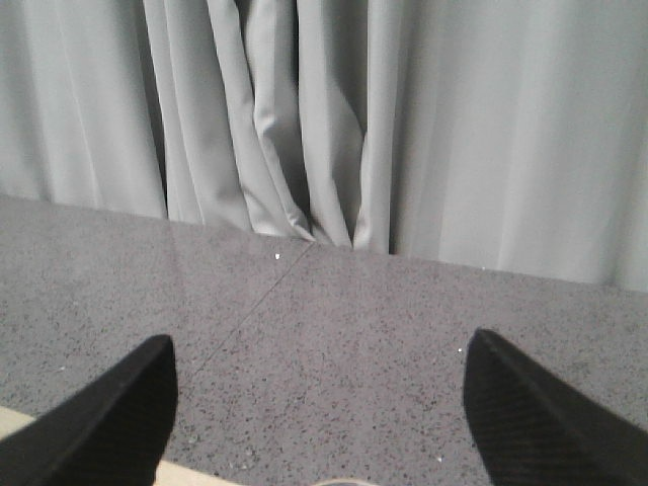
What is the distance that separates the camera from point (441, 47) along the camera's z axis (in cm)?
48.2

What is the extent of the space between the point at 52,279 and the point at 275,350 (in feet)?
0.828

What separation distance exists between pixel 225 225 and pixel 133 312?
0.191 m

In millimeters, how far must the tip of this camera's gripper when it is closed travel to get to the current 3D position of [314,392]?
235

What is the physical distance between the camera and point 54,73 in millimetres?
603

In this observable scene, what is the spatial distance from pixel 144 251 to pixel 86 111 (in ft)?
0.648

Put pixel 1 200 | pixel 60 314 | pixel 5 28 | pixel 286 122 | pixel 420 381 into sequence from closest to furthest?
pixel 420 381 → pixel 60 314 → pixel 286 122 → pixel 5 28 → pixel 1 200

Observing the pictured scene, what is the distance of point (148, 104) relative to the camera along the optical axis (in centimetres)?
59.6

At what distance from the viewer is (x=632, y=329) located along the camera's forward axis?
1.340ft

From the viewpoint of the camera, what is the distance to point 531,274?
49.7 centimetres

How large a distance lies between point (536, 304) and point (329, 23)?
1.027ft

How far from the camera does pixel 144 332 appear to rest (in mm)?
402

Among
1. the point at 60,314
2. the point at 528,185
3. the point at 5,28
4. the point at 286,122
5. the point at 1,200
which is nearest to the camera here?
the point at 60,314

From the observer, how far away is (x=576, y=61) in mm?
416

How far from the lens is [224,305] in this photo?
44.0cm

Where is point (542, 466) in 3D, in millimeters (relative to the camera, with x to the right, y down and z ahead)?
(35, 38, 81)

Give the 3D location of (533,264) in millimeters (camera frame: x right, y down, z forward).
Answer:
(204, 32, 495)

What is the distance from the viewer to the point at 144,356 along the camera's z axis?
0.099 metres

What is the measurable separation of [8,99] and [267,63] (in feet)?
1.272

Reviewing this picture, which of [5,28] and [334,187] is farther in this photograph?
[5,28]

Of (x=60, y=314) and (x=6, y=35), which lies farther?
(x=6, y=35)

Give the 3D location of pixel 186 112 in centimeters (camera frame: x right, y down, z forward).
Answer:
(-15.2, -12.9, 53.8)

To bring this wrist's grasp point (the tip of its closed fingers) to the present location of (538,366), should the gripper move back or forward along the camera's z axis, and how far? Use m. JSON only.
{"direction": "back", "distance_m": 0.022}

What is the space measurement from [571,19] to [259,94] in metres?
0.281

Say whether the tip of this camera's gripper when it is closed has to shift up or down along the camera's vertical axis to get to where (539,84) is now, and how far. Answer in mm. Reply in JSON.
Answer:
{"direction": "up", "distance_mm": 159}

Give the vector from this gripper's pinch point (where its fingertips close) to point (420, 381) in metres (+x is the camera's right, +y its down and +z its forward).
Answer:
(0.065, 0.073, 0.232)
